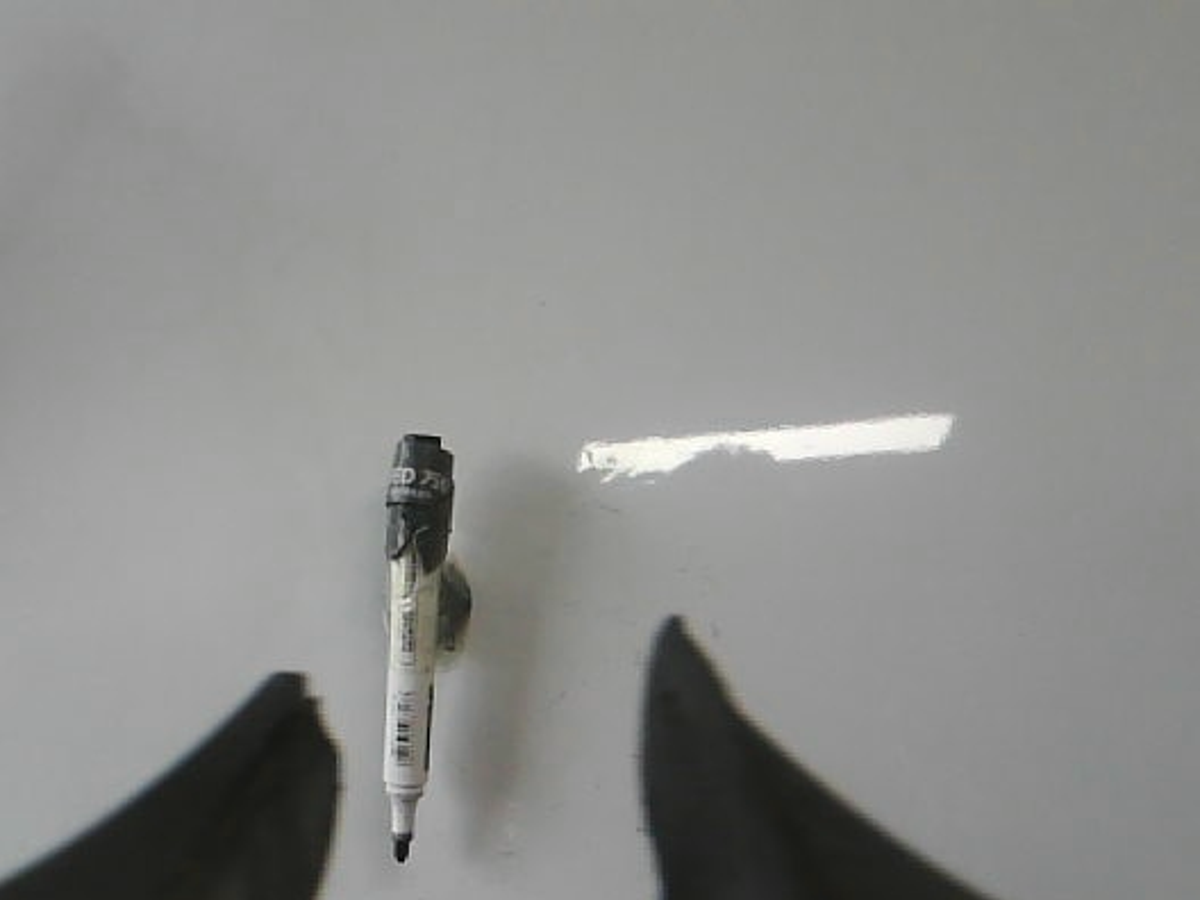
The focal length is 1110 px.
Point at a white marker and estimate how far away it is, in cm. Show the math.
Location: (412, 680)
Endpoints: (417, 803), (421, 435)
Apparent size = √((421 − 417)² + (803 − 435)²) = 368 px
True size ≈ 11.9 cm
Depth = focal length × true size ÷ apparent size = 1110 × 11.9 ÷ 368 = 35.9 cm
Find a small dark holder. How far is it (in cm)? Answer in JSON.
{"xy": [453, 603], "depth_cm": 36.8}
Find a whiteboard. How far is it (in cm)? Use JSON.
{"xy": [853, 203], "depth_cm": 38.0}
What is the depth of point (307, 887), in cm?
11.2
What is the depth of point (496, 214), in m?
0.382
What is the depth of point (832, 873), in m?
0.083
